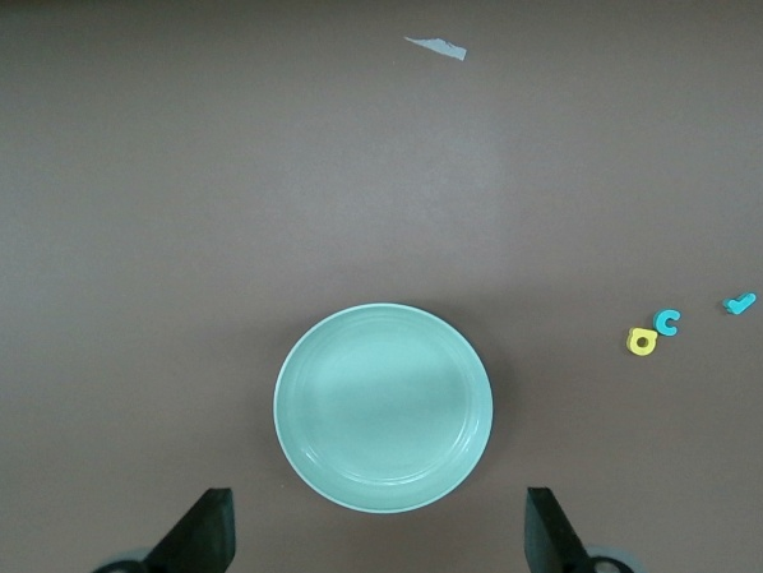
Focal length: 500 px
fingertips to the green plate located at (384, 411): 31 centimetres
